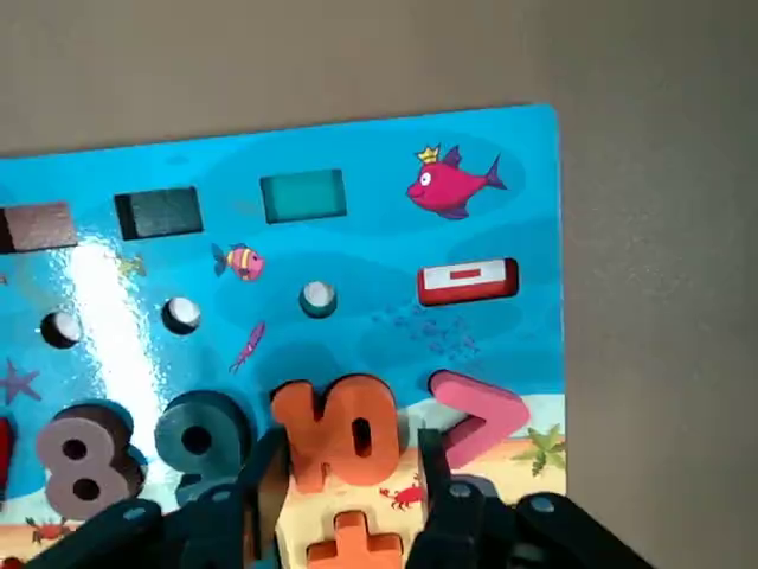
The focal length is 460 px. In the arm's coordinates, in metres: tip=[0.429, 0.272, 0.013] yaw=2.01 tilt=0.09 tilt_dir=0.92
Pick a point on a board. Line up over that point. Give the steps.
Board: at (354, 225)
Where the gripper would land: (355, 446)
Gap right in the image ≈ 0.002 m
Gap up in the image ≈ 0.074 m
Image right, in the arm's axes = (cos(yaw), sin(yaw)) = (cos(2.01), sin(2.01)) = (-0.425, 0.905)
Image up, in the arm's axes = (-sin(yaw), cos(yaw)) = (-0.905, -0.425)
Move = gap right * image right + gap up * image up = 0.002 * (-0.425, 0.905) + 0.074 * (-0.905, -0.425) = (-0.068, -0.030) m
New position = tip + move = (0.429, 0.272) + (-0.068, -0.030) = (0.361, 0.242) m
Length of the move = sqrt((-0.068)^2 + (-0.030)^2) = 0.074 m
Lined up before the move (within 0.02 m)? 0.074 >= 0.02, so no
